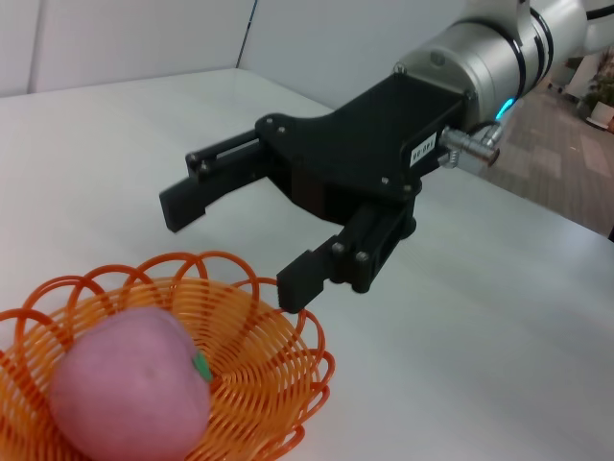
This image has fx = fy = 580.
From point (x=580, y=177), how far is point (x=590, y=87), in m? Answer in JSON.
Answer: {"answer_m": 1.676}
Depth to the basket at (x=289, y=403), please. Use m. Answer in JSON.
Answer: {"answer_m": 0.275}
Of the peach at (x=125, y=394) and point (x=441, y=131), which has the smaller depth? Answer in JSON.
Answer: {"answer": "peach at (x=125, y=394)"}
